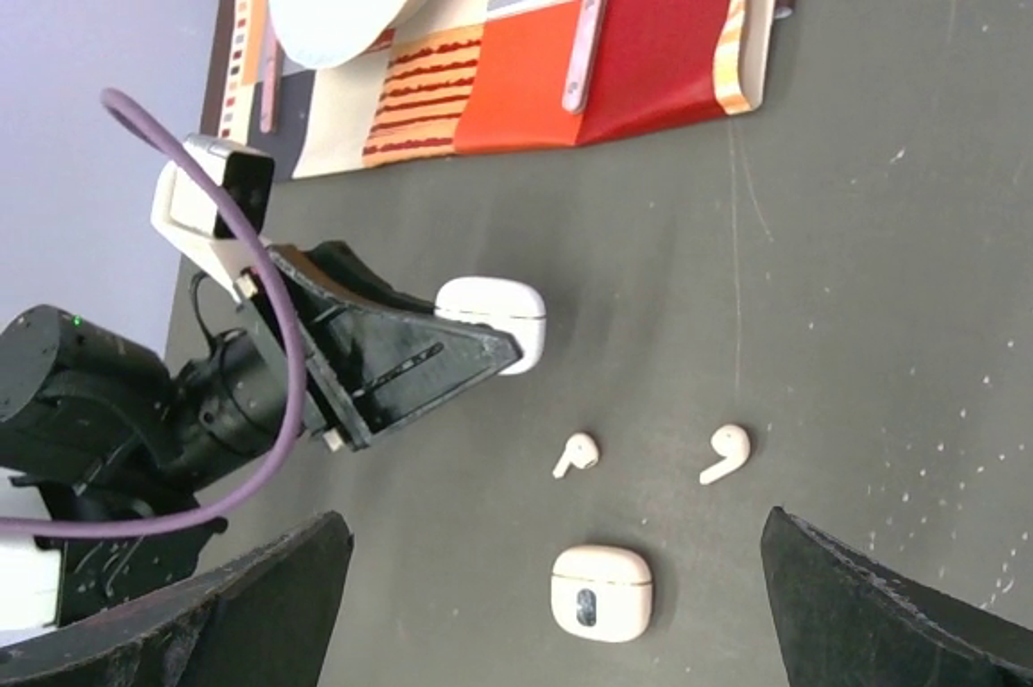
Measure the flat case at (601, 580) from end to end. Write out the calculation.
Real size ≈ 4.5 cm
Opposite edges: (601, 546), (601, 641)
Apparent size = 641 − 546 = 95 px
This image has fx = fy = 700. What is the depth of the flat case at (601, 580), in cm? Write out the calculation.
Depth = focal length × real size ÷ apparent size = 700 × 4.5 ÷ 95 = 33.2 cm
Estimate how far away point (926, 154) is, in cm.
28.5
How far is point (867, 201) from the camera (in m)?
0.297
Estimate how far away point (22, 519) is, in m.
0.322
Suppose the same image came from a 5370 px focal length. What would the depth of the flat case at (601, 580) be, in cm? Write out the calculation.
Depth = focal length × real size ÷ apparent size = 5370 × 4.5 ÷ 95 = 254.4 cm
